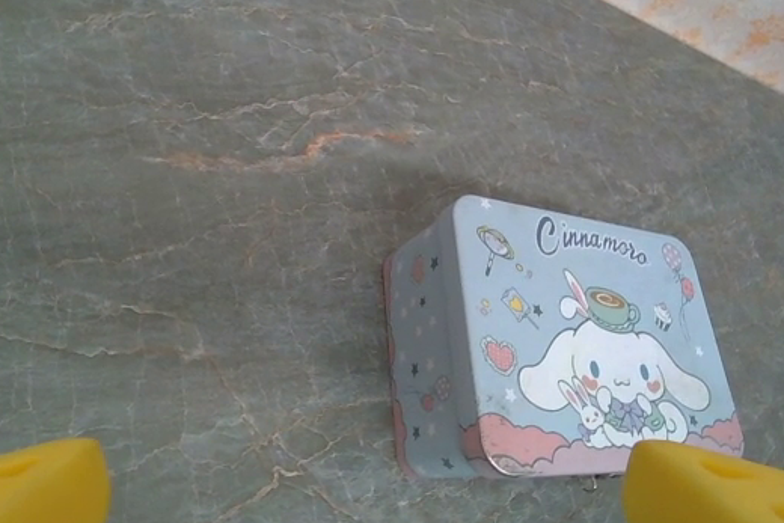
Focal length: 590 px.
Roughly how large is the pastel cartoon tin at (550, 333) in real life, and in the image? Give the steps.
Actual size: about 18.3 cm
Opposite edges: (390, 344), (710, 324)
Size in the image = sqrt((710 - 390)^2 + (344 - 324)^2) = 321 px
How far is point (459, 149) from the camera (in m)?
0.41
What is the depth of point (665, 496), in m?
0.08
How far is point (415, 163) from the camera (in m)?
0.38
